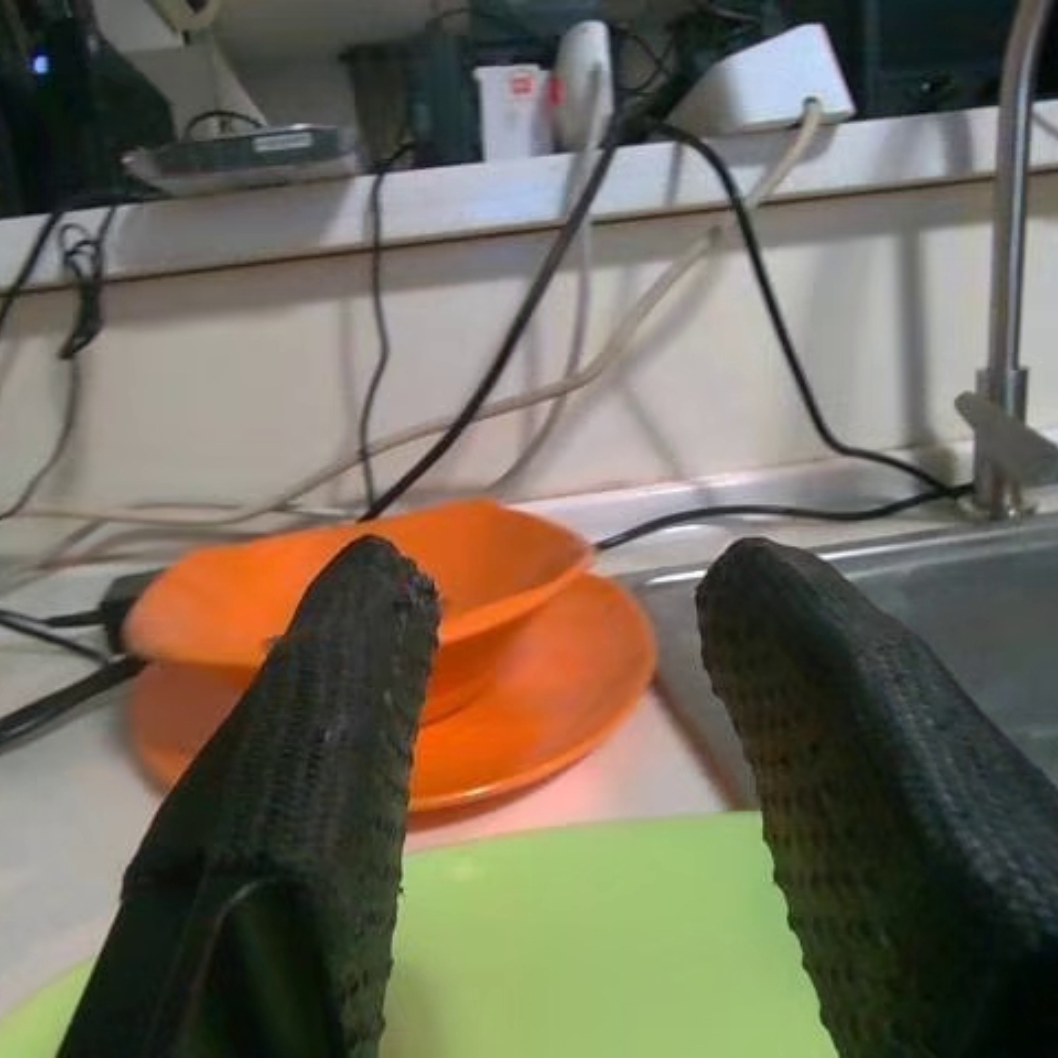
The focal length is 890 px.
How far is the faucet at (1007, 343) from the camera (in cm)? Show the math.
Physical span ≈ 24.7 cm
Edge pixels: (1002, 82), (1011, 519)
Span in pixels = √((1011 - 1002)² + (519 - 82)²) = 437 px
Distance = focal length · physical span / span in pixels = 890 · 24.7 / 437 = 50.3 cm
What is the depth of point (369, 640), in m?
0.080
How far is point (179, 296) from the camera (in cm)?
52.0
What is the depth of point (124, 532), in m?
0.538
